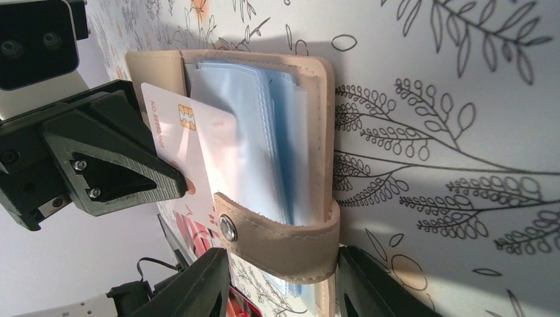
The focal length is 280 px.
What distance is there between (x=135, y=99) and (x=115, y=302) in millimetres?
401

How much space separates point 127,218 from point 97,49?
1.404 ft

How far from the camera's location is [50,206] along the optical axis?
17.7cm

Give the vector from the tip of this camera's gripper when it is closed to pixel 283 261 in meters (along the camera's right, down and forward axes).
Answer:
(-0.001, -0.004, -0.011)

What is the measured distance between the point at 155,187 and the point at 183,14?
0.094 meters

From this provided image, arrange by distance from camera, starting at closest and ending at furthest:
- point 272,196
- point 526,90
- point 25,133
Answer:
point 526,90 < point 272,196 < point 25,133

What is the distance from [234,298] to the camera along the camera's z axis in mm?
281

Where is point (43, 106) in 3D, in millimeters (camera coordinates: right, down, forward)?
(-141, -32, 166)

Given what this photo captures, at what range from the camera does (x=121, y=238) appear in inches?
29.73

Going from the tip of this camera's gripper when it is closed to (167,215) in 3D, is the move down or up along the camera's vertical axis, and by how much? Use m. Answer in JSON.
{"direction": "down", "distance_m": 0.081}

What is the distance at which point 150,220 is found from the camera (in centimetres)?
79.1

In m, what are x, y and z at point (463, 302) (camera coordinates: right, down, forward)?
(0.042, 0.032, 0.064)

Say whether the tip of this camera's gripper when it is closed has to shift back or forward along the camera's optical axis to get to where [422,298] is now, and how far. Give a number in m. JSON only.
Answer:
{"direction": "back", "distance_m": 0.021}

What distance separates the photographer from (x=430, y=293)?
71mm

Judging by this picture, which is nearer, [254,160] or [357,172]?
[357,172]

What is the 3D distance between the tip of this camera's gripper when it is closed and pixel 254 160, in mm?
37

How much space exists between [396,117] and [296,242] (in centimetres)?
4.3

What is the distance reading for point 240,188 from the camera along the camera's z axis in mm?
119

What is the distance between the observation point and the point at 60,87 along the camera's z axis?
0.170 meters

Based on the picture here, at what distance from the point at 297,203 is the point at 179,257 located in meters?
0.583

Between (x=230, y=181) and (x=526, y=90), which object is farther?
(x=230, y=181)

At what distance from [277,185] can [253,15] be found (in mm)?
58

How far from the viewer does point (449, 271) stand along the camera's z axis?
6.5cm

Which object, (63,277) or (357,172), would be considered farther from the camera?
(63,277)

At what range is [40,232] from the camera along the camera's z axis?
25.84 inches

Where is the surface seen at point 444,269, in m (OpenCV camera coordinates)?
(0.038, 0.025, 0.066)

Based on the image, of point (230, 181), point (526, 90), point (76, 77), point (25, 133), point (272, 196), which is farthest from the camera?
point (76, 77)
